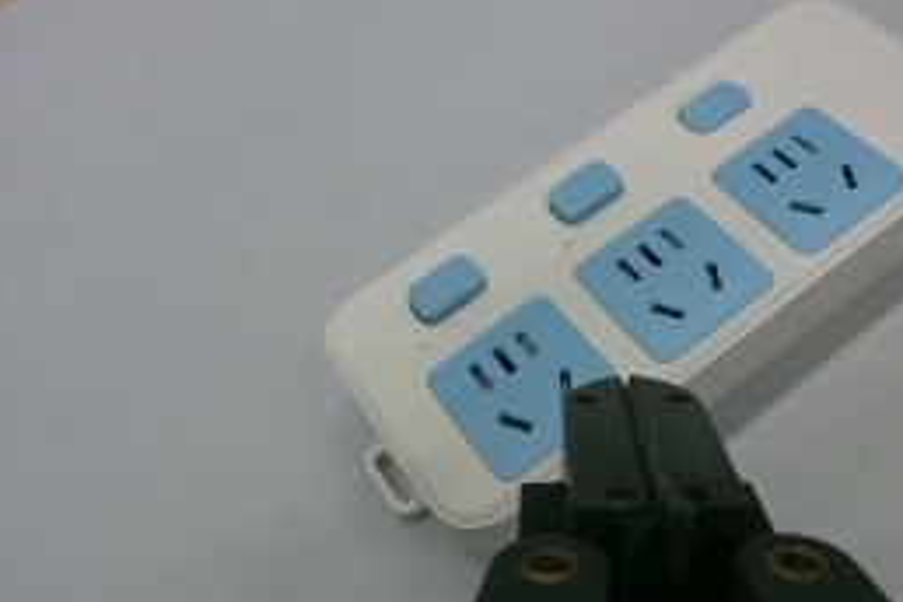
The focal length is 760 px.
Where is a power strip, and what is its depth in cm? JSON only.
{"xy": [694, 236], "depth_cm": 17.9}
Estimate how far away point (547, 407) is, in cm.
16.5
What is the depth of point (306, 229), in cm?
23.8
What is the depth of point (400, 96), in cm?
25.8
